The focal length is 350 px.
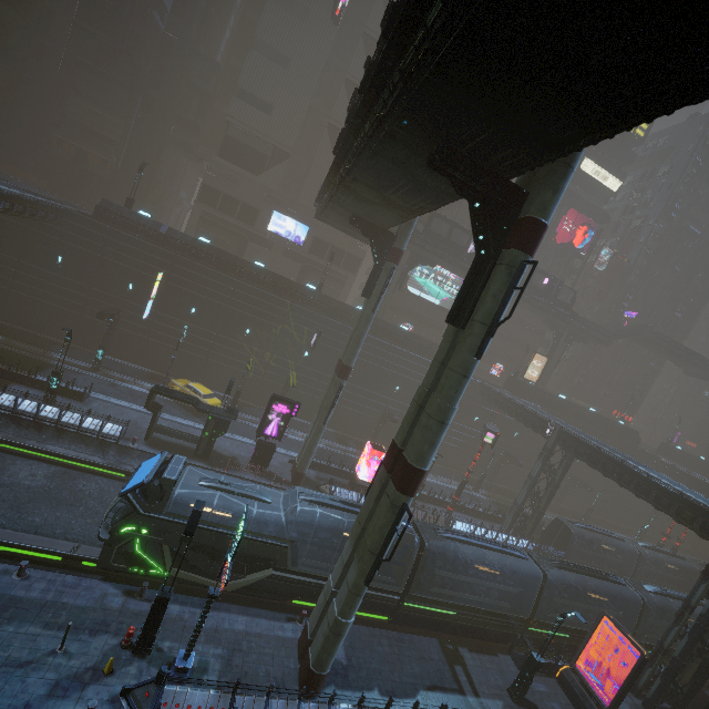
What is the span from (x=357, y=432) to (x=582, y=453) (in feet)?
75.1

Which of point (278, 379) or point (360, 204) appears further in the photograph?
point (278, 379)

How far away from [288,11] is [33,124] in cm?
3385

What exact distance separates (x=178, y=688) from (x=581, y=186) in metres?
68.4

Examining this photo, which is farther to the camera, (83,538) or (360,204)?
(360,204)

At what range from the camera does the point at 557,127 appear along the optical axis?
8.35 meters

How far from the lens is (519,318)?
56.9m

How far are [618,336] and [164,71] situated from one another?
2657 inches

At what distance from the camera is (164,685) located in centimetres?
1137

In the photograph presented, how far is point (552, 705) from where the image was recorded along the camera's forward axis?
18.0 metres

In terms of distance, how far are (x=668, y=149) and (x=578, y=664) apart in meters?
75.2

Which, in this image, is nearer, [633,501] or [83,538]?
[83,538]

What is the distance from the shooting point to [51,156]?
140 ft

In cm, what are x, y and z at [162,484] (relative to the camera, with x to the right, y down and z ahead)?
(-797, 540, 1470)

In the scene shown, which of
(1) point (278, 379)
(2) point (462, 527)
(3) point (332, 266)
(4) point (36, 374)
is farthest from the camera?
(3) point (332, 266)

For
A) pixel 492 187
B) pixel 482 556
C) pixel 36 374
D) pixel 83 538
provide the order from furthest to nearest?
1. pixel 36 374
2. pixel 482 556
3. pixel 83 538
4. pixel 492 187

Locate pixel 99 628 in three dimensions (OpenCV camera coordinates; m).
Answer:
(-9.34, 10.03, 12.97)

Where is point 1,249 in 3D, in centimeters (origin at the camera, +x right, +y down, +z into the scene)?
(-3174, -942, 3189)

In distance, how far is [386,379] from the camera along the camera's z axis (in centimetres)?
4191

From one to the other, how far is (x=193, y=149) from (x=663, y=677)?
2692 inches

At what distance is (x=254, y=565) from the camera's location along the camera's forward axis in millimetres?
16062

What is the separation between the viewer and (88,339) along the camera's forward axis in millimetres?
34844

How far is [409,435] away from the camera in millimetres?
13438
